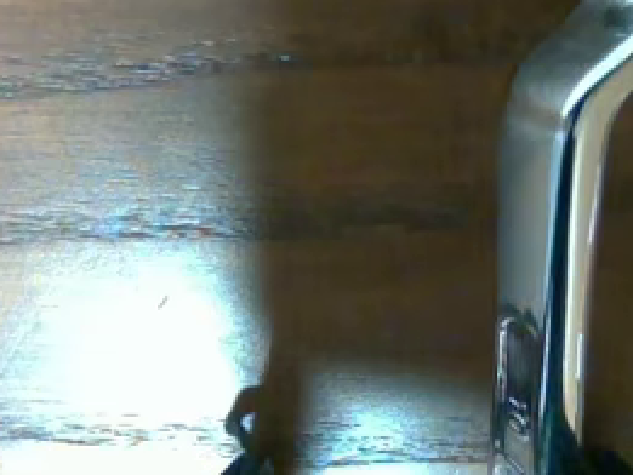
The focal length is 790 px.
The z-distance from the camera to the surface at (355, 163) is 0.082 meters.
Between the surface at (355, 163) and the surface at (204, 459), the distance is 0.041 meters.
In camera coordinates, the surface at (204, 459) has a depth of 0.097 meters.
From where the picture was taken, the surface at (471, 367) is about 0.088 meters away.
Measured point to point, the surface at (374, 39) and the surface at (137, 10) are 0.024 meters apart.
The surface at (197, 112) sits 0.083 meters from the camera.
